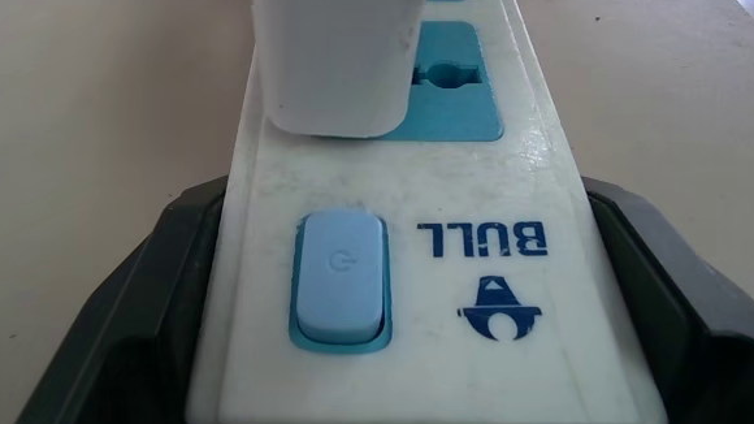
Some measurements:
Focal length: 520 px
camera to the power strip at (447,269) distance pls 7.4 cm
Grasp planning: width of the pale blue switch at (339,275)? 1.2 cm
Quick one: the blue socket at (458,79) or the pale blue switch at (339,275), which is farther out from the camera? The blue socket
